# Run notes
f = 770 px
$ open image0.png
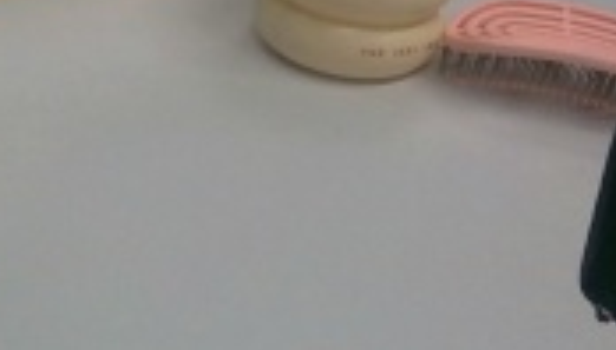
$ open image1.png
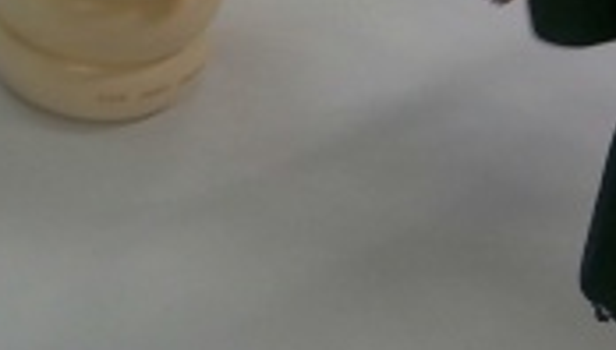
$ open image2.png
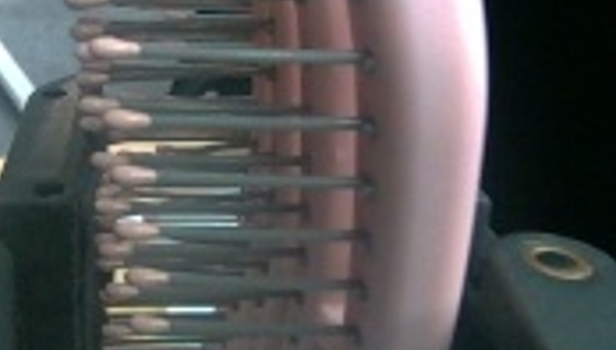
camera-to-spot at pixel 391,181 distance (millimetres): 73
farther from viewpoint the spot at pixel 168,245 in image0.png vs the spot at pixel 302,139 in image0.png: spot at pixel 302,139 in image0.png
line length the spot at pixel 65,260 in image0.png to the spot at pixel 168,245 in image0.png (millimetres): 39
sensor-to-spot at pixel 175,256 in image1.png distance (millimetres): 288
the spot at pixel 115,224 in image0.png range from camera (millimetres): 292
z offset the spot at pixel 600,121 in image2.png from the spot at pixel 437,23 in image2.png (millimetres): 1252
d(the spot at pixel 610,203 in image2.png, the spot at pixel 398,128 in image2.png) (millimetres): 1338
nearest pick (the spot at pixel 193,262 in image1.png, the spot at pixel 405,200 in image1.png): spot at pixel 193,262 in image1.png
